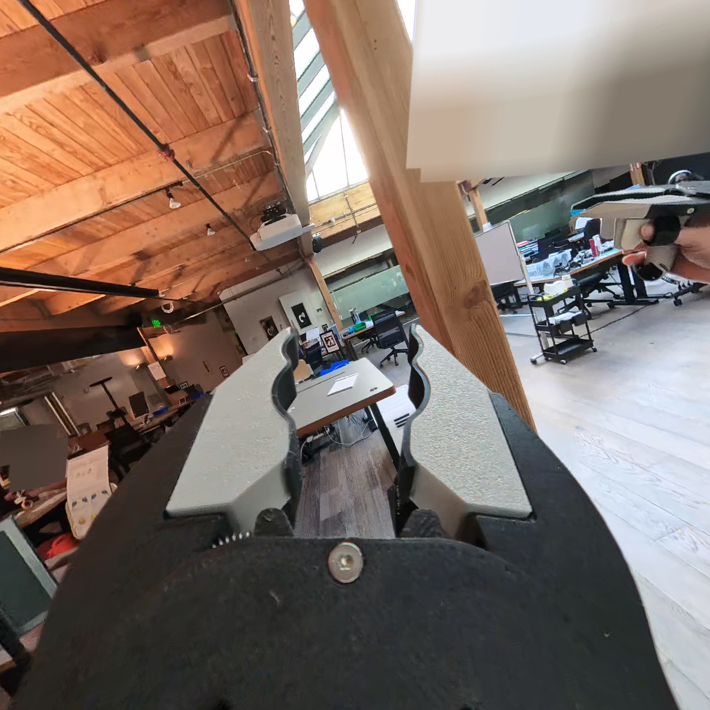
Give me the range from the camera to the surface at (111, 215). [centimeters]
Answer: 358.2 centimeters
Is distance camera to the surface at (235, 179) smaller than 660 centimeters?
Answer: yes
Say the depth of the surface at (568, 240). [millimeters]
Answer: 4031 millimeters
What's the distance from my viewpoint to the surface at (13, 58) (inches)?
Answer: 64.9 inches
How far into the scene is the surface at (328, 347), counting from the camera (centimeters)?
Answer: 409.6 centimeters
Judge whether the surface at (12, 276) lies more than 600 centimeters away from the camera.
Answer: no
